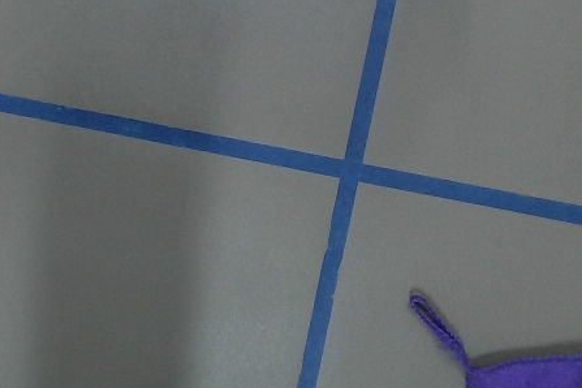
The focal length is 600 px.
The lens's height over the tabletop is 33 cm.
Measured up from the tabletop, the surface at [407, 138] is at 0 cm.
